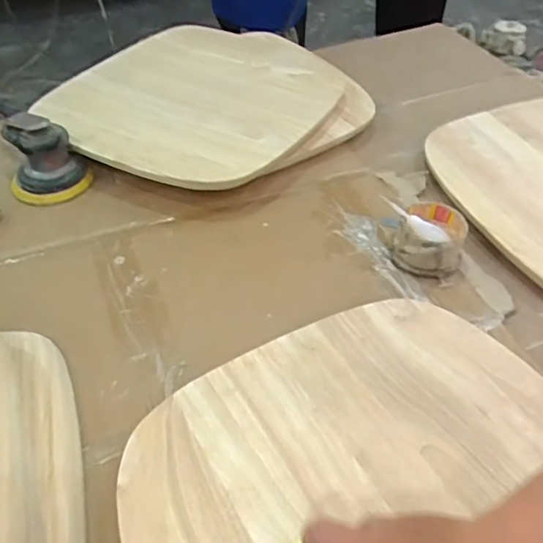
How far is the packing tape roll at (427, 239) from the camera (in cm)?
72.2
